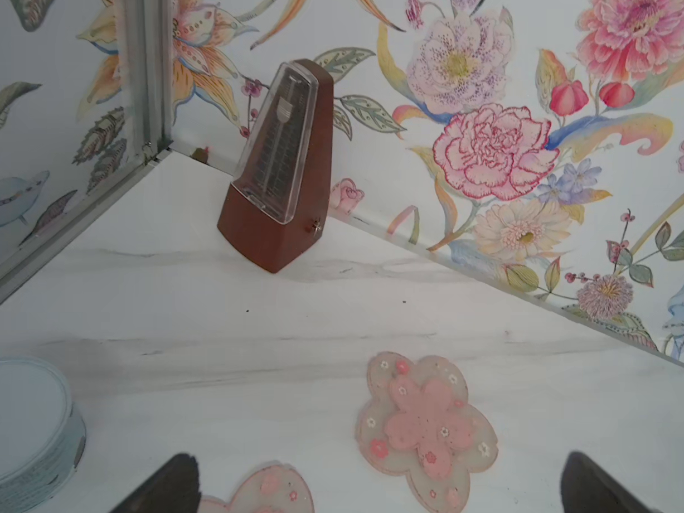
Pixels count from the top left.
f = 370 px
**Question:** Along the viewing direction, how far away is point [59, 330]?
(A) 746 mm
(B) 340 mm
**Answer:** (B)

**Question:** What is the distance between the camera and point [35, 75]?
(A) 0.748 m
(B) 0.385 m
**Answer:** (B)

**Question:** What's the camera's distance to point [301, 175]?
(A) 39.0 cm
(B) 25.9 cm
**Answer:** (A)

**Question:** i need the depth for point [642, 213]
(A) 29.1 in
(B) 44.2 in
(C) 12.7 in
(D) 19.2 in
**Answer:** (D)

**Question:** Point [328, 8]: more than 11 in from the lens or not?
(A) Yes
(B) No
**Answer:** (A)

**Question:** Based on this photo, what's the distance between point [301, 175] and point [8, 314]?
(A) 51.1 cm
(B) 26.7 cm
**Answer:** (B)

